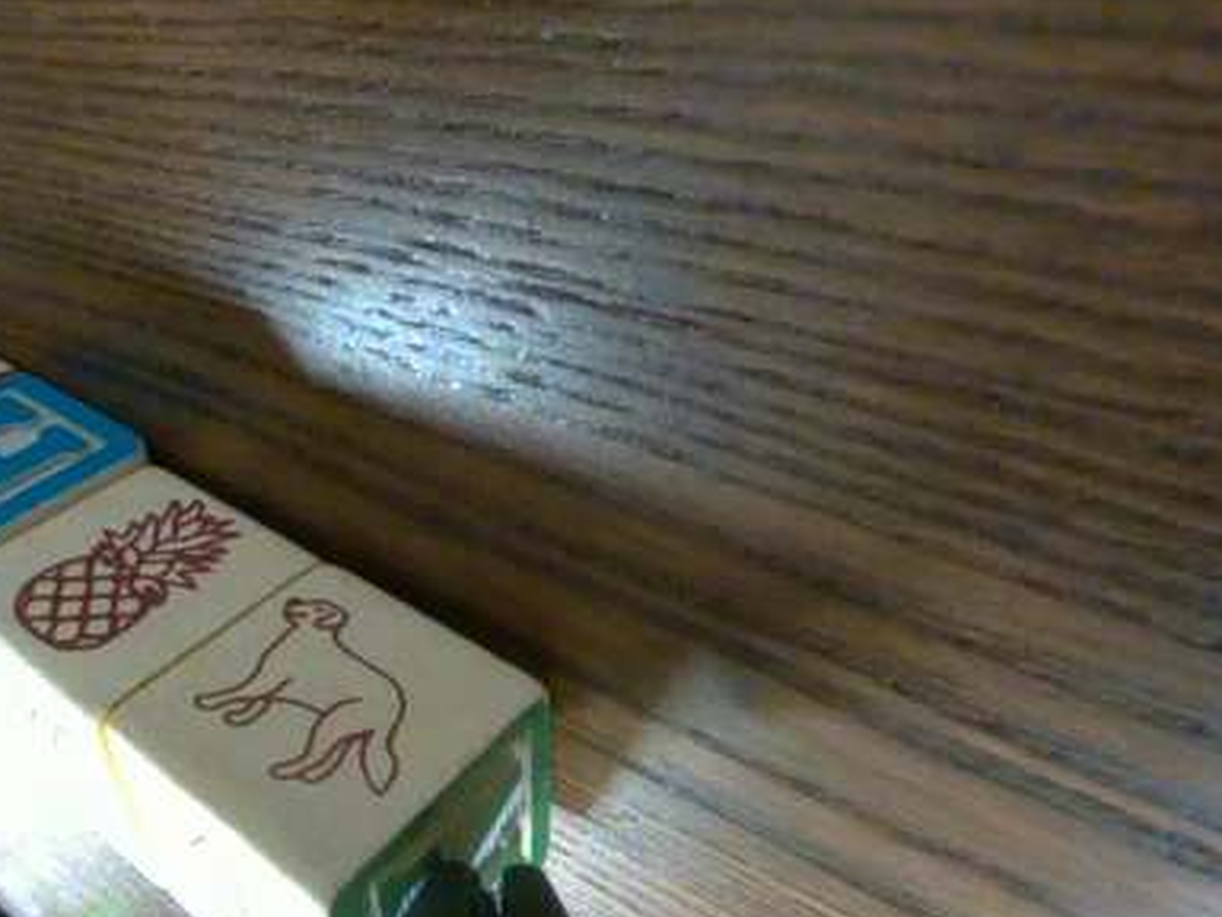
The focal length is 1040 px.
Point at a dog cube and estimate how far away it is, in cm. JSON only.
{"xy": [332, 749], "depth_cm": 9.1}
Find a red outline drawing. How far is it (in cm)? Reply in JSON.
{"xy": [310, 676], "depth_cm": 9.8}
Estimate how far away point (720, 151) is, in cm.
6.3
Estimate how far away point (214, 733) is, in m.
0.092
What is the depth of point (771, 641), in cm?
8.1
